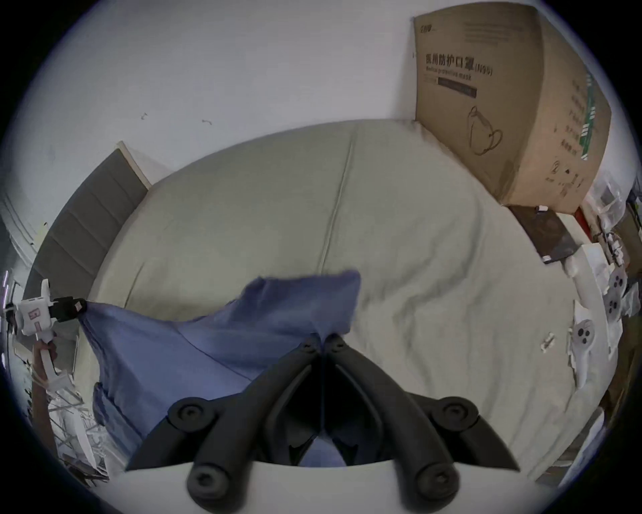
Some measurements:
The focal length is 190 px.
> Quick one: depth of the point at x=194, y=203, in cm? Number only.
47.3
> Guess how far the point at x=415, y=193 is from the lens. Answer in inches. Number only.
13.3
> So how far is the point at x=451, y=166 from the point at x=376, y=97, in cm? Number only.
48.2
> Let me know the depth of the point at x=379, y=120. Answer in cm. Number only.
62.8
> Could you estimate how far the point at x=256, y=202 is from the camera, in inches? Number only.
15.7
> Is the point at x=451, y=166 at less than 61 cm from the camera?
yes
